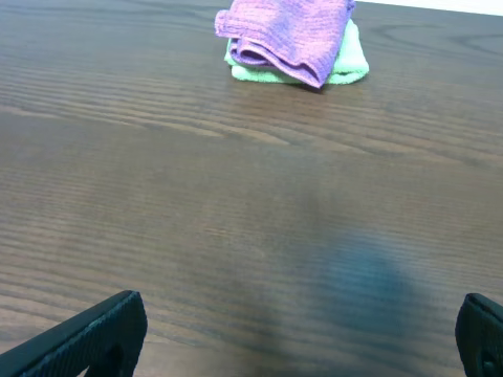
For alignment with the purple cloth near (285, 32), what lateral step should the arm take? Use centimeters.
left by 1.3 cm
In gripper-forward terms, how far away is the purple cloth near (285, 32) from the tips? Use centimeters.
31.4 cm
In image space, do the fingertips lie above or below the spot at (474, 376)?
above
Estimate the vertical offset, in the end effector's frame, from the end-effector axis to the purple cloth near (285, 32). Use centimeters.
up by 6.3 cm
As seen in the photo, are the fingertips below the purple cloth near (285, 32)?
yes
